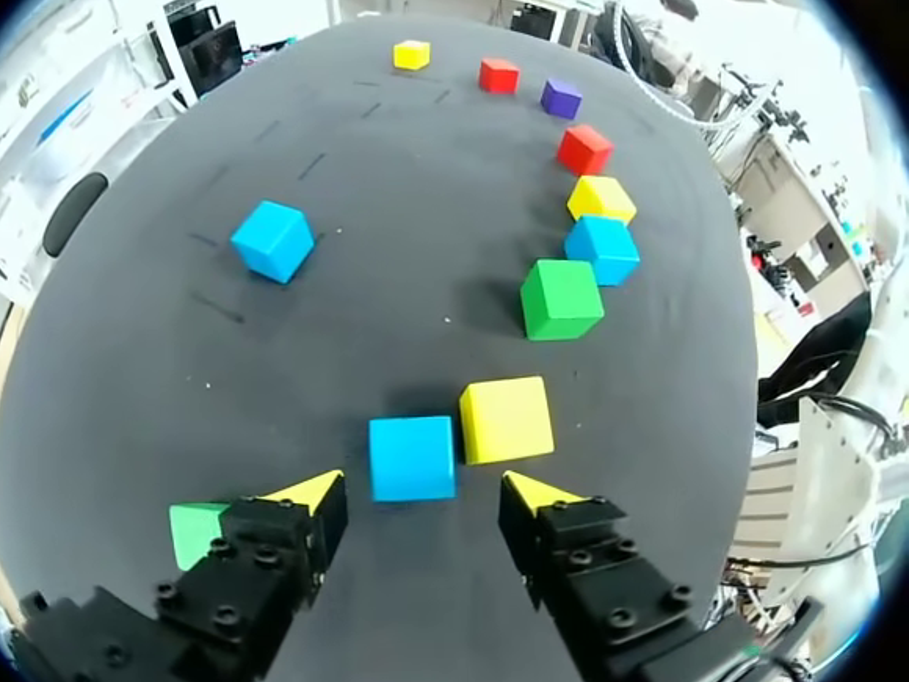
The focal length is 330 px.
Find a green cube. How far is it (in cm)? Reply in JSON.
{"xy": [196, 530], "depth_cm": 9.6}
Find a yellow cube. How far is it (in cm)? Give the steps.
Location: (505, 417)
Endpoints: (502, 380), (510, 460)
Span in pixels = √((510 - 502)² + (460 - 380)²) = 80 px
True span ≈ 3.0 cm
Distance = focal length × true span / span in pixels = 330 × 3.0 / 80 = 12.4 cm
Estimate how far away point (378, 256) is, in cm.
17.5
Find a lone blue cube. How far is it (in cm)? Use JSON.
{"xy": [275, 240], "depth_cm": 14.5}
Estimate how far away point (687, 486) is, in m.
0.13
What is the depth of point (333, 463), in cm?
13.7
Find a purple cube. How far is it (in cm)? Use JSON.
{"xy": [563, 97], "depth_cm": 22.0}
